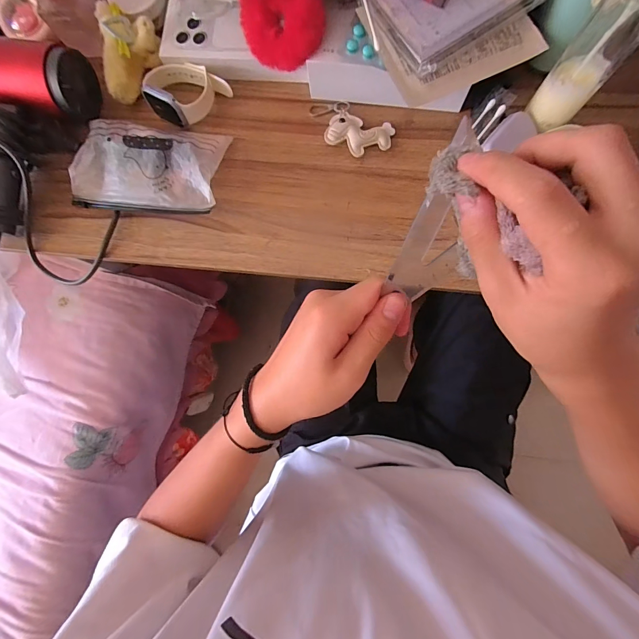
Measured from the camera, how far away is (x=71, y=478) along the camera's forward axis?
1.783 feet

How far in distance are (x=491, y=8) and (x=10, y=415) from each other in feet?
2.74

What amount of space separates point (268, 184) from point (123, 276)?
0.34 m

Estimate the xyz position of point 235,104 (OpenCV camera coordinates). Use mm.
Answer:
(-95, -245, 388)

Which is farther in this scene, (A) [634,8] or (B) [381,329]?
(A) [634,8]

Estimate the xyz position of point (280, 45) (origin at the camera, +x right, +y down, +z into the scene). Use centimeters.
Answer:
(-3.9, -27.0, 33.4)

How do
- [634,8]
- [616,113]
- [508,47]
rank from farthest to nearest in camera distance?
[616,113]
[508,47]
[634,8]

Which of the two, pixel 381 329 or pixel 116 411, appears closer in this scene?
pixel 381 329

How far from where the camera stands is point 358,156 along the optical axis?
0.36 meters

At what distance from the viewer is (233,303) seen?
1.13 m

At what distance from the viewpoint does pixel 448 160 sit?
169 mm

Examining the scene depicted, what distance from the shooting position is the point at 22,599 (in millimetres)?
520

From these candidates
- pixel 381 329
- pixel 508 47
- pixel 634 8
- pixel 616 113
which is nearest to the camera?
pixel 381 329

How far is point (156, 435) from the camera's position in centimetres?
67.4

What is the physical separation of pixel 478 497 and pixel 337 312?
24.9 cm

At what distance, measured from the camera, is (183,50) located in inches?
14.72

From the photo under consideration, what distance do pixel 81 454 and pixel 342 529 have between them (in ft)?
1.56

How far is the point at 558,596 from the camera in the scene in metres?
0.23

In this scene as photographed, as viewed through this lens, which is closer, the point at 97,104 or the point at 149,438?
the point at 97,104

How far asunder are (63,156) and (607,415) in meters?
0.57

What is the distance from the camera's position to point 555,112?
0.32 metres

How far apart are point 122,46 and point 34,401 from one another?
0.53 m

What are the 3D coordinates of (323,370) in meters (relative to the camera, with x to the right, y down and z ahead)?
(0.003, 0.032, 0.212)
